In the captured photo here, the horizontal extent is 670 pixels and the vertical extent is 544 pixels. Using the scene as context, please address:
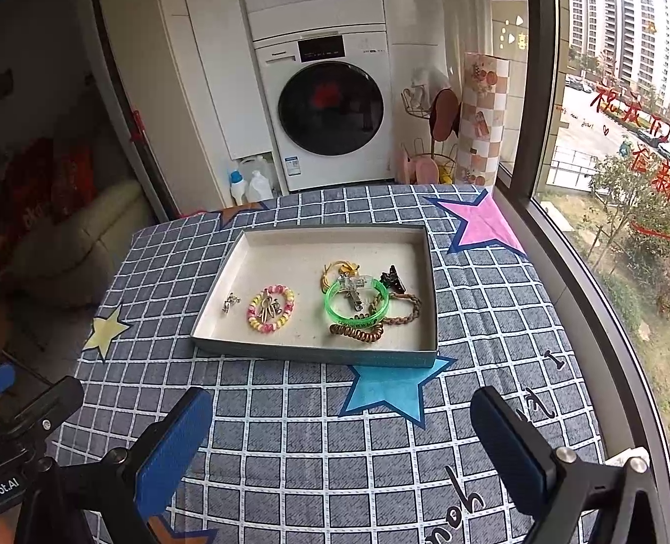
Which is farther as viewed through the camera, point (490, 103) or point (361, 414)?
point (490, 103)

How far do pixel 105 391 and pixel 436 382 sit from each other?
18.03 inches

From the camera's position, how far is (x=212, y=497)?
234mm

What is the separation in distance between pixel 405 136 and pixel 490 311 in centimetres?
130.0

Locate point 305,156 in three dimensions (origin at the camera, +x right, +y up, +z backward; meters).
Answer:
(-0.153, 0.598, -1.504)

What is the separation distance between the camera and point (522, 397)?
265mm

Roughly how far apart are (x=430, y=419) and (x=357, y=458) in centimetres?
8.4

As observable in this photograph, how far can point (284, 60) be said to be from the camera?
114.2cm

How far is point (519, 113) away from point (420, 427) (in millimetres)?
1334

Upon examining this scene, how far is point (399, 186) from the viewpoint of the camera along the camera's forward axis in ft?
1.878

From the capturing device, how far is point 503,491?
20.3 cm

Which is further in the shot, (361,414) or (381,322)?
(381,322)

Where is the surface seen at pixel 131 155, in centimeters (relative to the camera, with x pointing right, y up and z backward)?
(-93.2, 56.2, -111.5)

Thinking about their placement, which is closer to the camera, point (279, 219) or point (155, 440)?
point (155, 440)

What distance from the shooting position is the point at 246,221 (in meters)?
0.564

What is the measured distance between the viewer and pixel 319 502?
22.7 centimetres

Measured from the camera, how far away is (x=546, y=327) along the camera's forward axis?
1.056 ft
